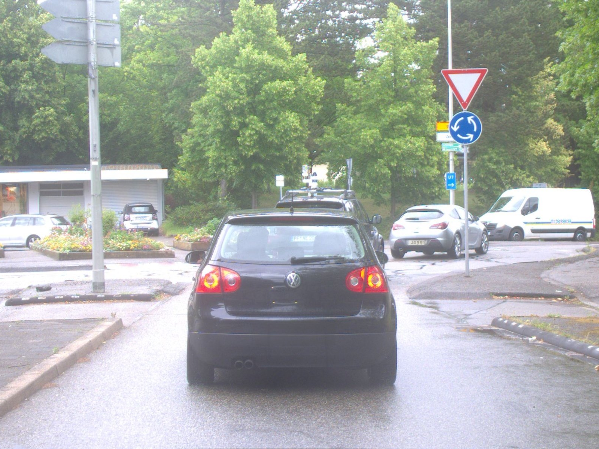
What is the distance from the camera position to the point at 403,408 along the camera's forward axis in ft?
31.6

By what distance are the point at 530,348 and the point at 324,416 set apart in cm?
469

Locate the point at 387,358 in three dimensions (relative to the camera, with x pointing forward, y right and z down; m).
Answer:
(9.86, 0.68, 1.02)

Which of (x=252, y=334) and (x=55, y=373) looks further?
(x=55, y=373)

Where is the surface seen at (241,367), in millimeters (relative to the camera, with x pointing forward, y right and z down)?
(10161, -459, 1125)

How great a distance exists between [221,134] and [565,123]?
18969 millimetres

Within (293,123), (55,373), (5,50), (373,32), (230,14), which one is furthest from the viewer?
(5,50)

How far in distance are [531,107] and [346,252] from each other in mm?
54698

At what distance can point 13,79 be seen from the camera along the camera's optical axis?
256ft

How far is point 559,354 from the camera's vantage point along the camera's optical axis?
1331 centimetres

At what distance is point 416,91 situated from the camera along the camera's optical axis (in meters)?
61.4

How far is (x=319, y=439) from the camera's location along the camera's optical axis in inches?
328

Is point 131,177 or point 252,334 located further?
point 131,177

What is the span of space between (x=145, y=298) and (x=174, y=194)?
4742cm

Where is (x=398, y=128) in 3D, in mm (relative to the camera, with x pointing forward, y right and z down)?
(62164, 4772, -4636)

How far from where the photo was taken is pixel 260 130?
56132 mm

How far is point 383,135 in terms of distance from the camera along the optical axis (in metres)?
59.9

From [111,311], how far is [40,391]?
26.3 ft

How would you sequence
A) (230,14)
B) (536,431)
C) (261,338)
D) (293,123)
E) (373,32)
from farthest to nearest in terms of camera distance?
(373,32) > (230,14) > (293,123) > (261,338) > (536,431)

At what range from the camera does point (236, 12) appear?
66652 mm

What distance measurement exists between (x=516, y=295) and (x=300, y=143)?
37.4m

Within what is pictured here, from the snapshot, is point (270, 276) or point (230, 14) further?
point (230, 14)

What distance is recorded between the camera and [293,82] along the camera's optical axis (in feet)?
185
